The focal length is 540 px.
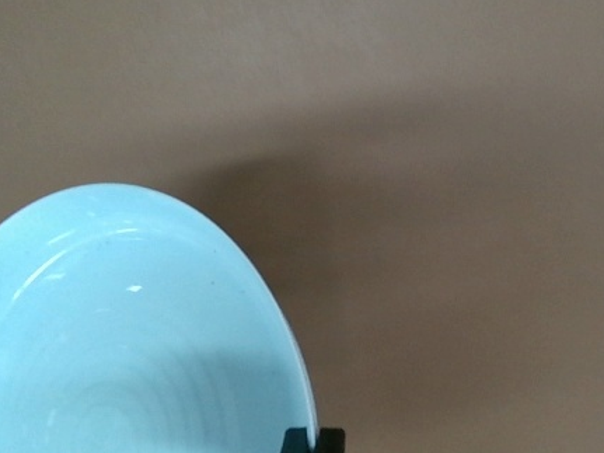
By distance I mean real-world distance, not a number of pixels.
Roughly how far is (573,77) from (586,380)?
11.08 inches

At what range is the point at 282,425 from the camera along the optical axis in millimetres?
166

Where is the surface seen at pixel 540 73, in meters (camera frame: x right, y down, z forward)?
(0.187, -0.120, 0.419)

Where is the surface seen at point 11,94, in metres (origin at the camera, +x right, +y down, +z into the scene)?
(-0.215, -0.097, 0.432)

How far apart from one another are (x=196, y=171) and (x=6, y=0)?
174mm

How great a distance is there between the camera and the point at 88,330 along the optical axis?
0.628 ft

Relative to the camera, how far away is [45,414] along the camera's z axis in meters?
0.193

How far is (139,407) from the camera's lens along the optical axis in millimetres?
183

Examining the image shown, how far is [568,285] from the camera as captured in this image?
0.464 metres

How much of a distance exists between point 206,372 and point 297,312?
0.299m

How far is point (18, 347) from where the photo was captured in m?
0.198

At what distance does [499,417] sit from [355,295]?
0.195 metres

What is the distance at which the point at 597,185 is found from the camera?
44.0 cm

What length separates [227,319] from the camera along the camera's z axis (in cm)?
17.7

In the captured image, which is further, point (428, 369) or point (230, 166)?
point (428, 369)

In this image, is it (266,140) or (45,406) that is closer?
(45,406)

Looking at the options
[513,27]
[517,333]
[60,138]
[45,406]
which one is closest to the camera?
[45,406]

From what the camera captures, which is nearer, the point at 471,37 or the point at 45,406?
the point at 45,406

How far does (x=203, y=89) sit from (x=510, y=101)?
0.239m

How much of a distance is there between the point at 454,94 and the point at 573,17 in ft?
0.350

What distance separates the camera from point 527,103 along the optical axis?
42.4 cm

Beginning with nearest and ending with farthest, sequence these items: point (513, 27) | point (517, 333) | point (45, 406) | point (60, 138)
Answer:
point (45, 406)
point (513, 27)
point (60, 138)
point (517, 333)

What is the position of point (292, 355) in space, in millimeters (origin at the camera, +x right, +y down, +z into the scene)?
(-3, 41, 169)
